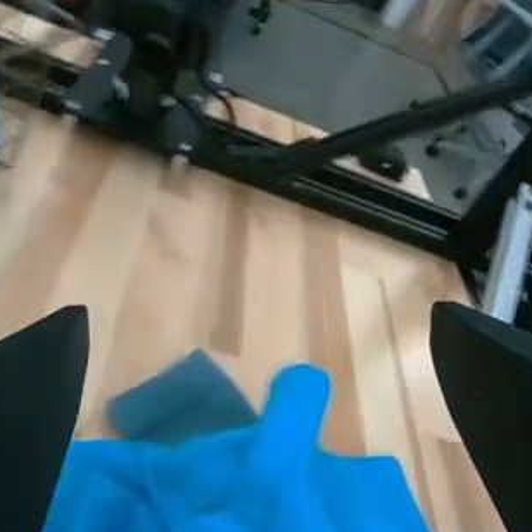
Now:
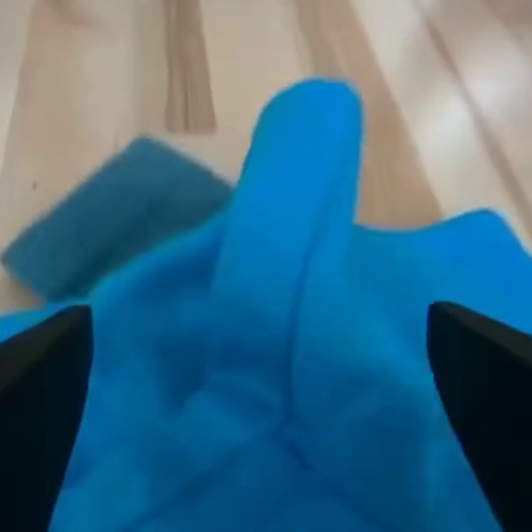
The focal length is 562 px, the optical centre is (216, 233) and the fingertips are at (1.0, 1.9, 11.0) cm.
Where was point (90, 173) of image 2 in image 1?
[165, 367]
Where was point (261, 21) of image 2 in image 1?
[283, 285]
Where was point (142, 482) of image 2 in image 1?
out of view
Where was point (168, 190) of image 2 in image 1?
[207, 390]
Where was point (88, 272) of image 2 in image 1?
[155, 428]
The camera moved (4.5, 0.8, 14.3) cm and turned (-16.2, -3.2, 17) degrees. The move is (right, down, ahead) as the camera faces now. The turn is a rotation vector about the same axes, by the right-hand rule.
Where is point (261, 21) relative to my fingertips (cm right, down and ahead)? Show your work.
In image 1: (283, 285)
Lens distortion: small
Without the rotation = (283, 285) rotated by (16.2, 3.2, -17) degrees = (305, 99)
Shift in y = 99 - 21 = 78 px
Pixels from centre = 99 - 233 = -134 px
Depth = (focal length * move down - pixels from centre * move ahead) / shift = (562 * 0.8 - (-134) * 14.3) / 78 = (449.6 - (-1916.2)) / 78 = 2365.8 / 78 = 30.3 cm
Right of the camera = (x - centre x) * depth / focal length = (261 - 216) * 30.3 / 562 = 2.4 cm
Down from the camera = (y - centre y) * depth / focal length = (21 - 233) * 30.3 / 562 = -11.4 cm
Offset = (right, down, depth) - fingertips = (2.4, -11.4, 30.3) - (1.0, 1.9, 11.0) = (1.4, -13.3, 19.3) cm
Would the fingertips close on that exact spot? no
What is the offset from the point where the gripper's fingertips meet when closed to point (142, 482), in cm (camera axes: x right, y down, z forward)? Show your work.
In image 1: out of view, so can't triangulate
Depth: about 11.0 cm
Right of the camera = (x - centre x) * depth / focal length = (142 - 216) * 11.0 / 562 = -1.4 cm
Down from the camera = (y - centre y) * depth / focal length = (482 - 233) * 11.0 / 562 = 4.9 cm
Offset = (right, down, depth) - fingertips = (-1.4, 4.9, 11.0) - (1.0, 1.9, 11.0) = (-2.4, 3.0, 0.0) cm
Would the fingertips close on that exact spot? no
